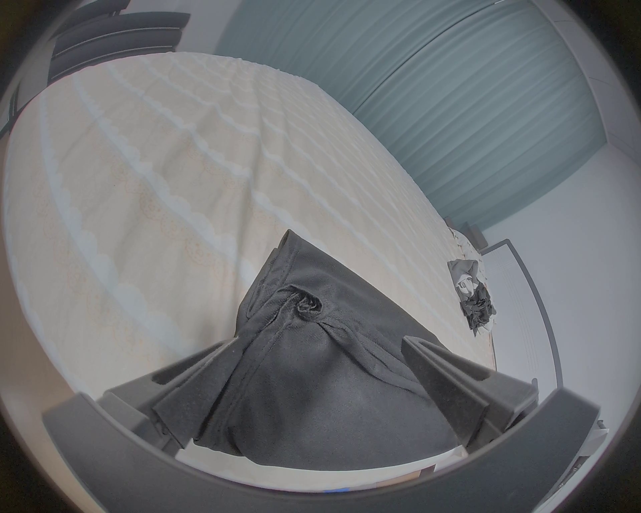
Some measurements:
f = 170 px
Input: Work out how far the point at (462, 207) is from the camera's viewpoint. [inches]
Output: 54.5
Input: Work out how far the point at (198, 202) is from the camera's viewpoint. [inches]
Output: 5.1
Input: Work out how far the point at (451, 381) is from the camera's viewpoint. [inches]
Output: 1.9
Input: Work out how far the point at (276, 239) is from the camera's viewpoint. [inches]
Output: 6.6
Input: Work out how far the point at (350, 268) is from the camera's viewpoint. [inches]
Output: 8.5
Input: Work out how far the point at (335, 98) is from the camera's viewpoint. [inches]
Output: 44.3
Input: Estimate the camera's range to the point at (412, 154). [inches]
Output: 48.9
